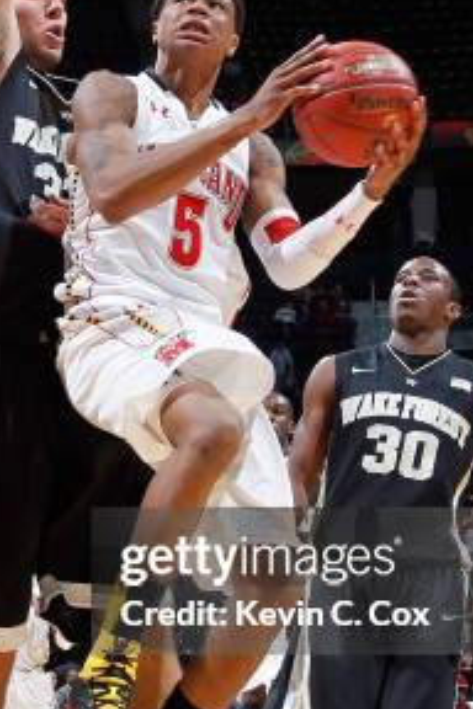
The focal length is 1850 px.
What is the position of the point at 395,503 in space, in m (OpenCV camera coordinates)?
(0.51, 0.48, 5.96)

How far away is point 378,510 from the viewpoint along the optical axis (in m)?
5.99

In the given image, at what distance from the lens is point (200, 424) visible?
4.20 metres

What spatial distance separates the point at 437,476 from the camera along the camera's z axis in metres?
5.96

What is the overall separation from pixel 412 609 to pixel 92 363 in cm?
169

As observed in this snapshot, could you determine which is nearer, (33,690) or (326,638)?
(326,638)

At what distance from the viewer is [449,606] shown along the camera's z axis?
5635mm

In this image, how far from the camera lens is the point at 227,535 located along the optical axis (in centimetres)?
464

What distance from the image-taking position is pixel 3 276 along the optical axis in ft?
15.1

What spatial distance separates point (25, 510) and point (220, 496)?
51 cm

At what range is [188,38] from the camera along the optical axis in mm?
4692

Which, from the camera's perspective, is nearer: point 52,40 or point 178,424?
point 178,424

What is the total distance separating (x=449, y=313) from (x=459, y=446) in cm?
49

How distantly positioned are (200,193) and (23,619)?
116 centimetres

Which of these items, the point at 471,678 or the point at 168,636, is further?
the point at 471,678

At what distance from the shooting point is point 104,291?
449 cm

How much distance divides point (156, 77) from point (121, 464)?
1.04 metres

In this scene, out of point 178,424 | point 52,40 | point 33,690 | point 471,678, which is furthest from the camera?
point 471,678

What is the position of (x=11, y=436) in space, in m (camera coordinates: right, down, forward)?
(-0.55, 0.20, 4.49)

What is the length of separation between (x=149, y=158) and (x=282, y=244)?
760 mm

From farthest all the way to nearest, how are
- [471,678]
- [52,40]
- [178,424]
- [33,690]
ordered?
[471,678], [33,690], [52,40], [178,424]

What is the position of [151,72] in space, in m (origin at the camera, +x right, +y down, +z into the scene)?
(-0.23, -0.75, 4.91)

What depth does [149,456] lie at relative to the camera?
4.36 metres
